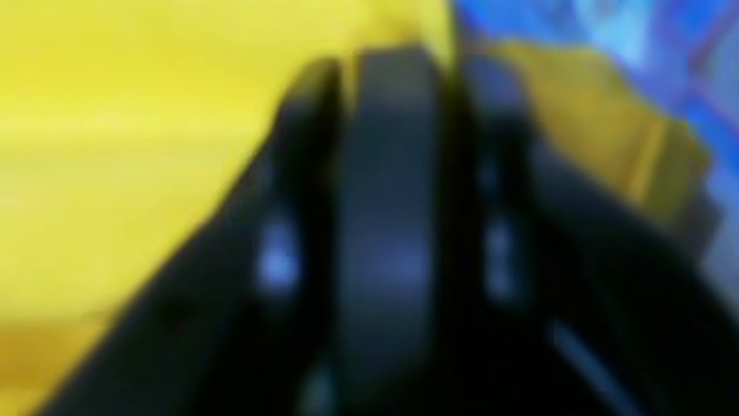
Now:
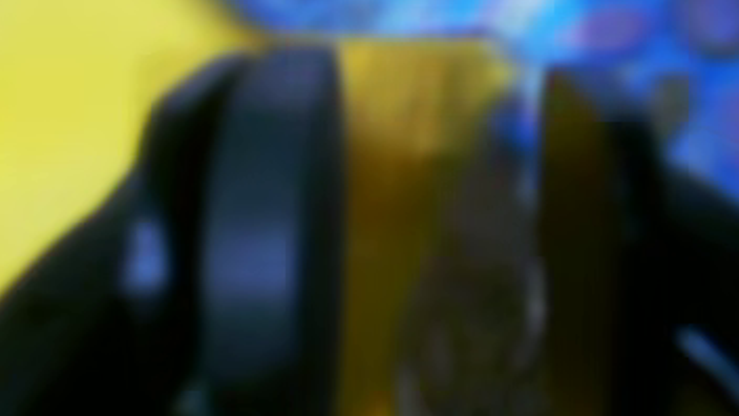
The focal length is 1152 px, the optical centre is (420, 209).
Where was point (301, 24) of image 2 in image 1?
[531, 15]
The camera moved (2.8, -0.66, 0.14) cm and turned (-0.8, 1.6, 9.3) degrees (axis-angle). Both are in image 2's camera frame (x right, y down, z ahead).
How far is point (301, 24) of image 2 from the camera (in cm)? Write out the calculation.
Same point in image 1: (531, 15)
Lens distortion: small
Without the rotation = (531, 15) rotated by (0.8, -1.6, -9.3) degrees = (465, -14)
Parallax in x = 465 - 301 = 164 px
Pixels from centre = 465 - 420 = 45 px
Depth = (focal length * move right - pixels from centre * move ahead) / parallax = (1152 * 2.8 - 45 * 0.14) / 164 = (3225.6 - 6.3) / 164 = 3219.3 / 164 = 19.6 cm
